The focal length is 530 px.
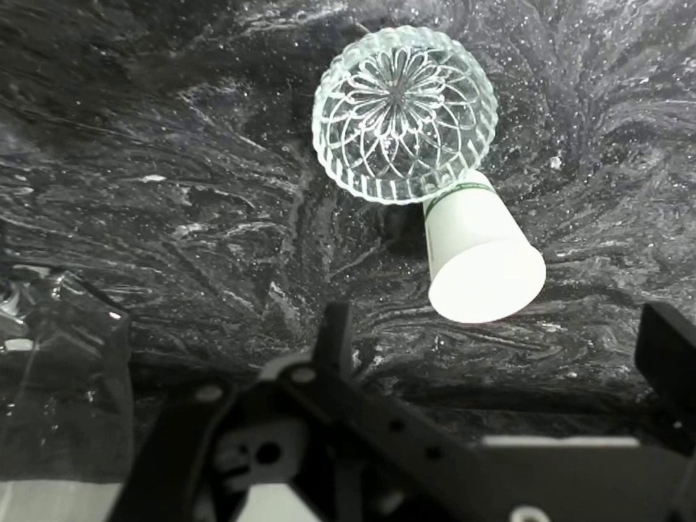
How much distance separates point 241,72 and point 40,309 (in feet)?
0.93

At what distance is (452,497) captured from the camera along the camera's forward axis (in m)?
0.07

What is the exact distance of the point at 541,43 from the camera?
37.9 cm

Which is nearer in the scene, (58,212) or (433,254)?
(433,254)

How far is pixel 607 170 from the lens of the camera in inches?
18.45

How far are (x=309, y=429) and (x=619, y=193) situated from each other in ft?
1.56

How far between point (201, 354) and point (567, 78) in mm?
461

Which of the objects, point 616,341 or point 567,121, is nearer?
point 567,121

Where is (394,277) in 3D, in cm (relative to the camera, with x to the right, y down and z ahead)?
(4.8, 1.7, 54.5)

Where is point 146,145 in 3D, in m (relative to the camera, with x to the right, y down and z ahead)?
(-0.151, -0.087, 0.415)

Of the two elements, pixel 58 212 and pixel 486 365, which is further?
pixel 486 365

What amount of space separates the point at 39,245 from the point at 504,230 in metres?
0.39

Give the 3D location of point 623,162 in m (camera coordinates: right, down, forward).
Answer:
(0.249, -0.089, 0.463)

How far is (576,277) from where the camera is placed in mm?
573

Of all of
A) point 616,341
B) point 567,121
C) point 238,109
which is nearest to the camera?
point 238,109

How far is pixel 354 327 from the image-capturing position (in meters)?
0.59

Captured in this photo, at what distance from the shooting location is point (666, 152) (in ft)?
1.50

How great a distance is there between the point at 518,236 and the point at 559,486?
0.32 metres

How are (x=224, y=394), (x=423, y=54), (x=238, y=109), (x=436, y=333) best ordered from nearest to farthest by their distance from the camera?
(x=224, y=394) → (x=423, y=54) → (x=238, y=109) → (x=436, y=333)

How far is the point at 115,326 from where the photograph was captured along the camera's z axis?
54.3 cm

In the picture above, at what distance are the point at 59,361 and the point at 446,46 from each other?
16.65 inches

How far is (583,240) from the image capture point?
1.746 ft

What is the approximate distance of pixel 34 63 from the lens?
36.7 cm
